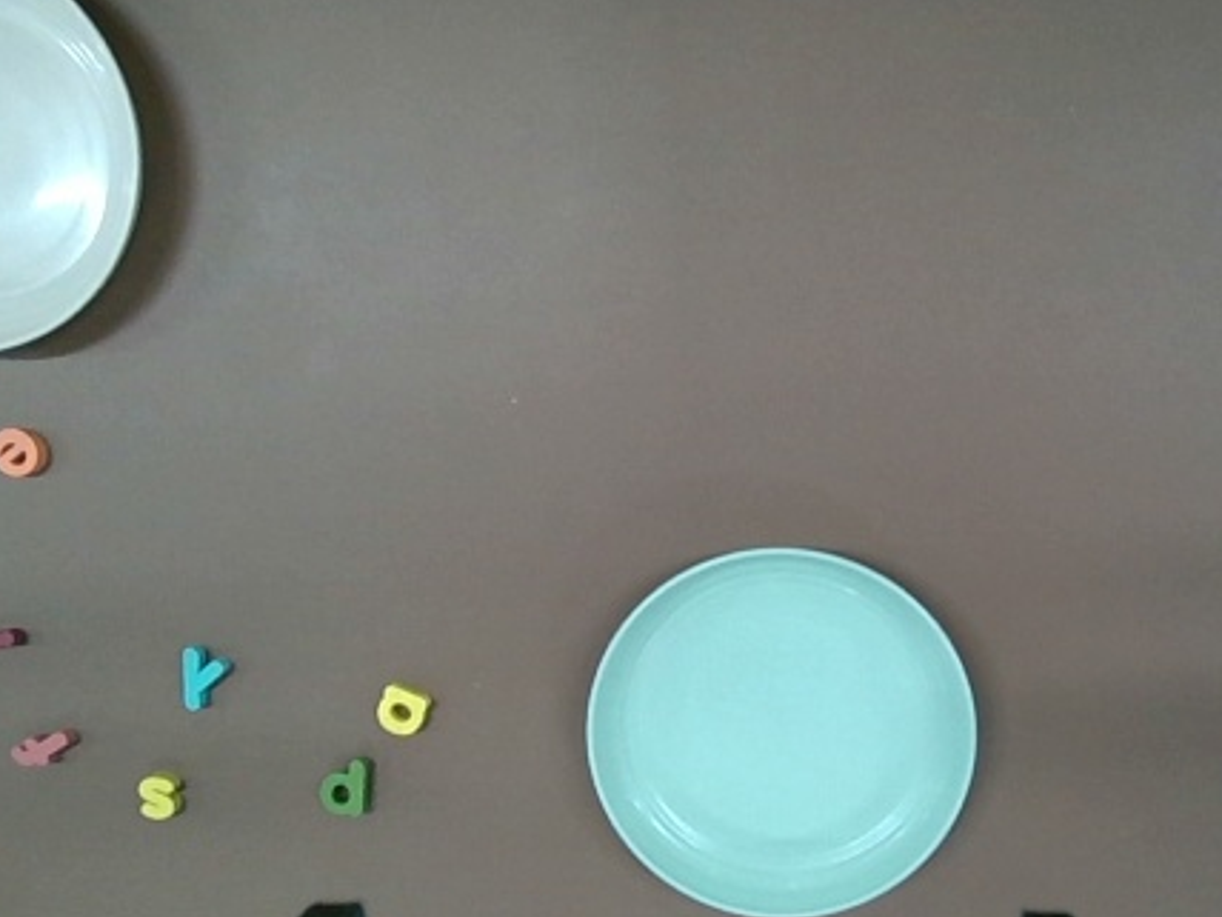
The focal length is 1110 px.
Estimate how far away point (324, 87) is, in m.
0.547
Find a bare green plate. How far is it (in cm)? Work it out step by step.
Location: (780, 732)
Endpoints: (586, 734), (977, 734)
Apparent span = 977 - 586 = 391 px
True span ≈ 20.1 cm
Distance from the camera = focal length × true span / apparent span = 1110 × 20.1 / 391 = 57.1 cm
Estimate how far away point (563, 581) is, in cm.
58.3
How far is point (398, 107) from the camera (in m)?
0.547
